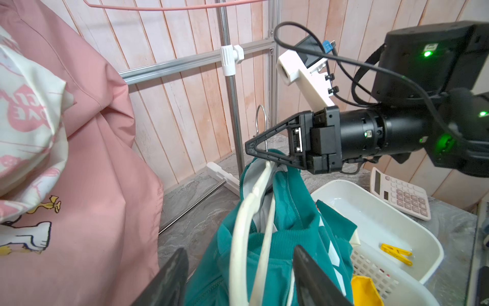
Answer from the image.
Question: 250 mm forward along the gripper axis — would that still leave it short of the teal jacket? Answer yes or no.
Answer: no

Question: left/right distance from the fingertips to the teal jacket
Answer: right by 84 mm

